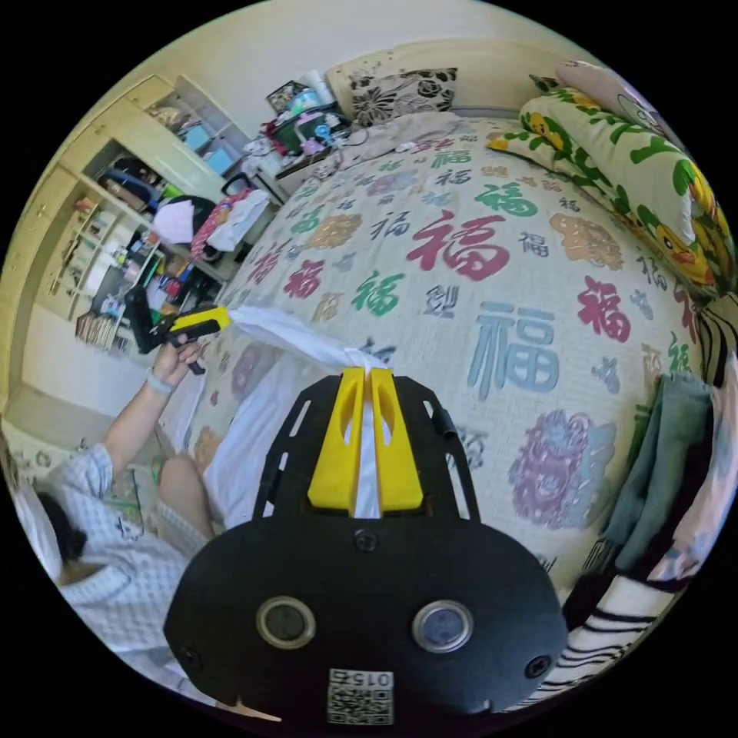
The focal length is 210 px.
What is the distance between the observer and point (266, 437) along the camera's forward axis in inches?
16.55

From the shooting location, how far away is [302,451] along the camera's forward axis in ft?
0.236

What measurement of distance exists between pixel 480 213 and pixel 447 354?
36.8cm

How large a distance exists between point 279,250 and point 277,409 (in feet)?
1.949

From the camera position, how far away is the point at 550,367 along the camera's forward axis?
0.824ft

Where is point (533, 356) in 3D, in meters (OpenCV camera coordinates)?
(0.243, -0.026, 0.267)

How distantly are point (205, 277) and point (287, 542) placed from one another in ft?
8.530

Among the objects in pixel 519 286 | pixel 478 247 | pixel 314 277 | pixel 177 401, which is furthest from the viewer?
pixel 177 401

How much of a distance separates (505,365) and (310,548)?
32.6 cm

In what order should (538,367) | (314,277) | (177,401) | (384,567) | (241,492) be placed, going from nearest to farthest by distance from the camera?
(384,567) < (538,367) < (241,492) < (314,277) < (177,401)

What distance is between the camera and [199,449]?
536 millimetres

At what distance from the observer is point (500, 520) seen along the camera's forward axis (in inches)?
8.67

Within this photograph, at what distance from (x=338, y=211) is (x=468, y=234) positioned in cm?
46.7

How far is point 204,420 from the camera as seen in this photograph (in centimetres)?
56.1

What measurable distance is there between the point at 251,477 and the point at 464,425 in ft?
1.477

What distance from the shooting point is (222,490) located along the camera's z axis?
0.441 metres

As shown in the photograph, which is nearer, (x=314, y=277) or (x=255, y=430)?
(x=255, y=430)

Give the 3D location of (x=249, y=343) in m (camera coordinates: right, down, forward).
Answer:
(-0.342, -0.086, 0.552)

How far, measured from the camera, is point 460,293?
1.122ft

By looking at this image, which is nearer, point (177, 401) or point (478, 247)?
point (478, 247)

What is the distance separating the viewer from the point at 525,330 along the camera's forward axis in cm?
28.1

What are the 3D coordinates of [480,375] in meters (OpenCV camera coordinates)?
(0.162, 0.003, 0.293)

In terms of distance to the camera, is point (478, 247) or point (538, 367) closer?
point (538, 367)
